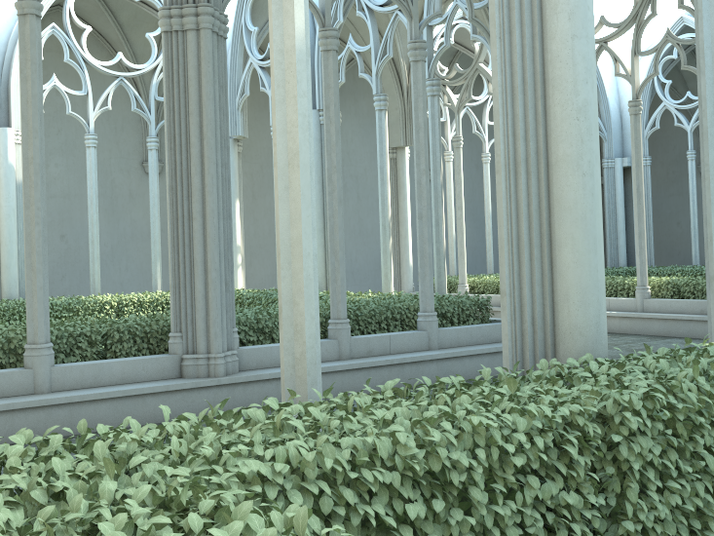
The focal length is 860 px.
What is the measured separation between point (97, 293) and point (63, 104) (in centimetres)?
619

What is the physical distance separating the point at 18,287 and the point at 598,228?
43.1 feet

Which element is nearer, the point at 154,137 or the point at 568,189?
the point at 568,189

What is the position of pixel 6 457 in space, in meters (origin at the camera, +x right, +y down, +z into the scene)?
(-1.17, 0.63, 2.84)

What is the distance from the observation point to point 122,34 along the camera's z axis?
2017 cm

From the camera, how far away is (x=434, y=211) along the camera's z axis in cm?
1270

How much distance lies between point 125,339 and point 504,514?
6.17 m

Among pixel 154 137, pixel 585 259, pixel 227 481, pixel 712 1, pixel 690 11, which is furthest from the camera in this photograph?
pixel 154 137

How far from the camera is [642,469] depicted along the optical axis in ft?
12.1

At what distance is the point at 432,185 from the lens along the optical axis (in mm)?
12700

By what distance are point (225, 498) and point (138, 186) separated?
20.1 m

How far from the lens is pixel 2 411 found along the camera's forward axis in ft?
23.8

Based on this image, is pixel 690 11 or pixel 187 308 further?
pixel 690 11

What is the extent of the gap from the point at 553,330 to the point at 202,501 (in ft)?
10.0

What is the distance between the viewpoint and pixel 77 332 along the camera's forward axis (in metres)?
8.34

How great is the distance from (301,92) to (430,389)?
1.49m

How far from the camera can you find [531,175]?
4755 millimetres

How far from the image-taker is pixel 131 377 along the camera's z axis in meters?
8.23

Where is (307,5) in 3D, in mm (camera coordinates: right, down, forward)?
(-235, -1245, 4053)

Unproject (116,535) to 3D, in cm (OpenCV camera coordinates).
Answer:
(-51, 56, 181)

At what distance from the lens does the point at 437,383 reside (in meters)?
3.81

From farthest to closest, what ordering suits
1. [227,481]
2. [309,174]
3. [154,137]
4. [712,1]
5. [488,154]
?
[488,154]
[154,137]
[712,1]
[309,174]
[227,481]

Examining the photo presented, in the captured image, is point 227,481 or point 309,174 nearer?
point 227,481
